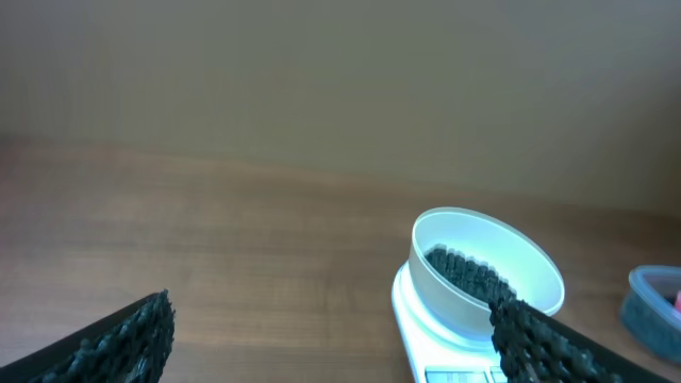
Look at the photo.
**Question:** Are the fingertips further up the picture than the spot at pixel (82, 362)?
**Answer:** Yes.

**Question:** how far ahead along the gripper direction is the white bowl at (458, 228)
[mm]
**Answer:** 316 mm.

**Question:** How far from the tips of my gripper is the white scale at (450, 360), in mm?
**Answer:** 311 mm.

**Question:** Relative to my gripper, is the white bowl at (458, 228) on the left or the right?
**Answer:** Right.

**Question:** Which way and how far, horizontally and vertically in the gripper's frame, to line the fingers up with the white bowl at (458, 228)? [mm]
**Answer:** Right: 152 mm, down: 169 mm.

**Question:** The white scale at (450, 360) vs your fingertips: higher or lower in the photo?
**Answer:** Lower.

